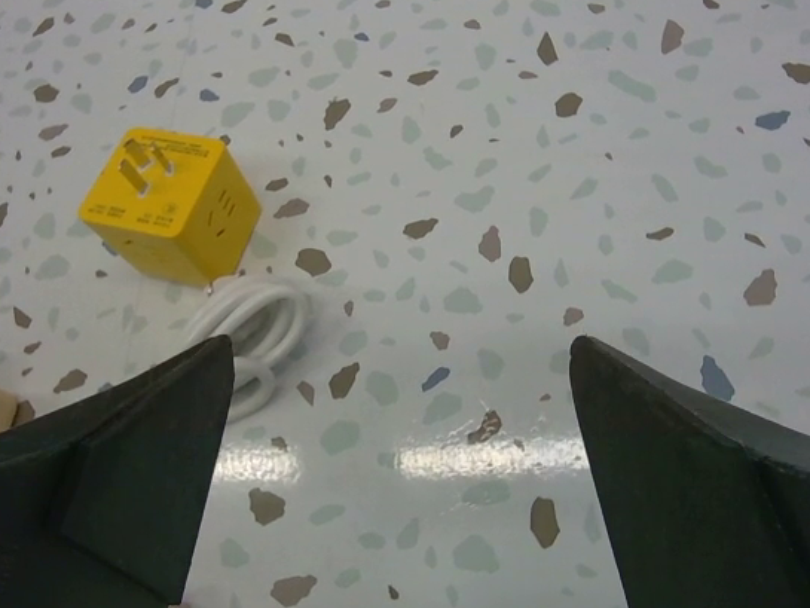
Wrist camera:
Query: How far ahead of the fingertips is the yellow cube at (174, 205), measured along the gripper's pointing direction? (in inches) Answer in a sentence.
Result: The remaining forward travel before the fingers are even with the yellow cube at (174, 205) is 4.9 inches.
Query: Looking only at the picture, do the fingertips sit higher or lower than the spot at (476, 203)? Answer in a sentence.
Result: The fingertips are lower in the picture.
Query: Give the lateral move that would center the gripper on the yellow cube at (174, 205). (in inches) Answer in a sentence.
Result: The side offset from the fingertips to the yellow cube at (174, 205) works out to 4.3 inches left.
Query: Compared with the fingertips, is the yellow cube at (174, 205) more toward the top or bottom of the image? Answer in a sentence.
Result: The yellow cube at (174, 205) is closer to the top edge than the fingertips.
